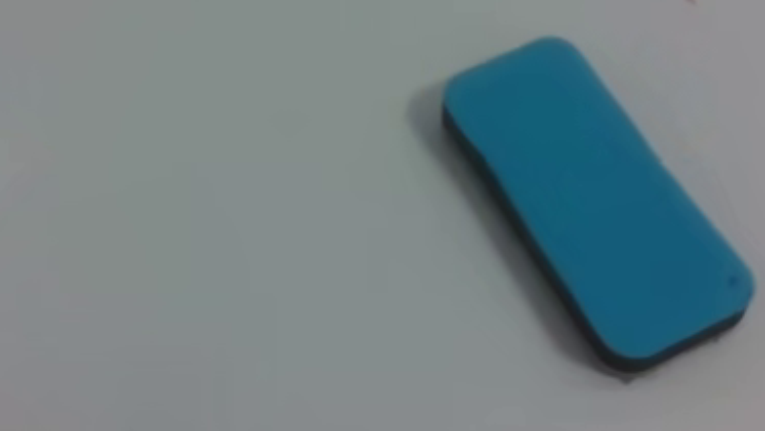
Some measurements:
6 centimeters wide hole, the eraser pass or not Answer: Yes.
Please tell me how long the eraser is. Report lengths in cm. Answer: 10.4 centimeters.
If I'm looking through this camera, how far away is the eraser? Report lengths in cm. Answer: 37.0 centimeters.
